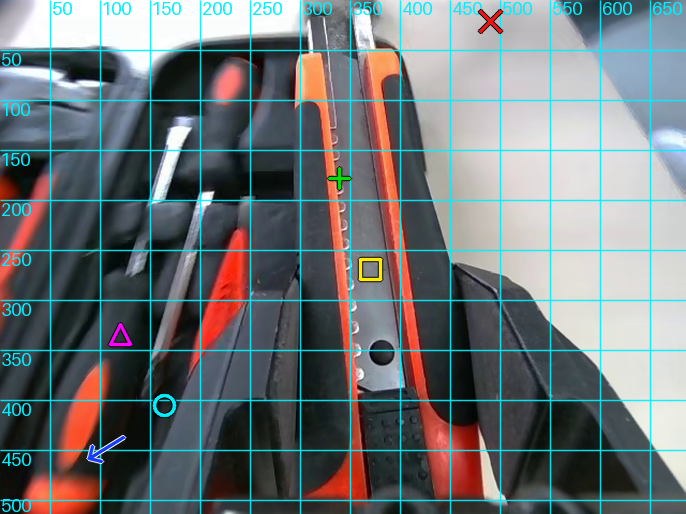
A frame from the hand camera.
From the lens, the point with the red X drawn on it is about 0.278 meters away.
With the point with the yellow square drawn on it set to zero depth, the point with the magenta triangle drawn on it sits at 0.059 meters.
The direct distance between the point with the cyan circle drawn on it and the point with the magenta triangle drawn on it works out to 0.031 meters.
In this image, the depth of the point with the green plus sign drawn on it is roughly 0.107 meters.
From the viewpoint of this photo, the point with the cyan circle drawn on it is 0.151 meters away.
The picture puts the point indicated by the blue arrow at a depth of 0.134 meters.
